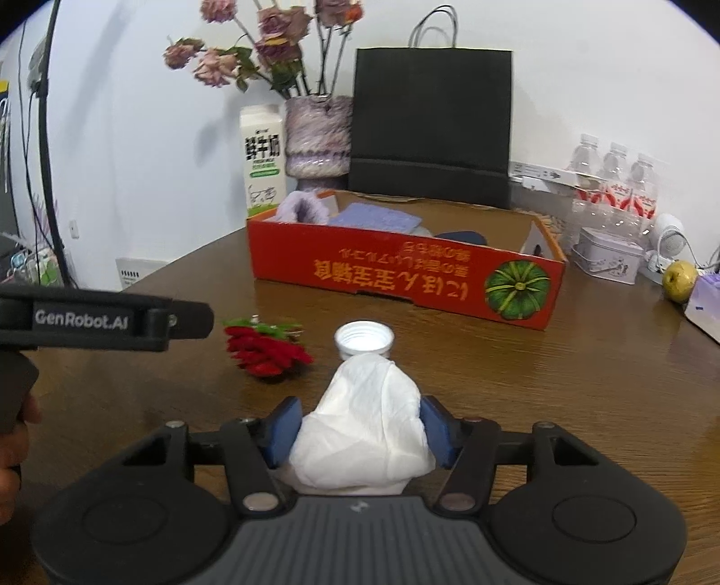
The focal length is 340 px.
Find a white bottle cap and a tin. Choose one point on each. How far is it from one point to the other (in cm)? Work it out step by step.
White bottle cap: pixel (363, 338), depth ≈ 24.3 cm
Tin: pixel (608, 261), depth ≈ 40.1 cm
Offset across the image ≈ 38.8 cm
Depth offset = 40.1 - 24.3 = 15.8 cm
Distance = √(offset across the image² + depth offset²) = √(38.8² + 15.8²) = 41.9 cm
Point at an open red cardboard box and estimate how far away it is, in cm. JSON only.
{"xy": [405, 275], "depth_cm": 30.6}
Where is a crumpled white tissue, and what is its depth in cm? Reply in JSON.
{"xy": [367, 423], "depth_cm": 11.8}
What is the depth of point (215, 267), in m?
0.418
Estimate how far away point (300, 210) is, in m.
0.375
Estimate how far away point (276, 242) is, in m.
0.338
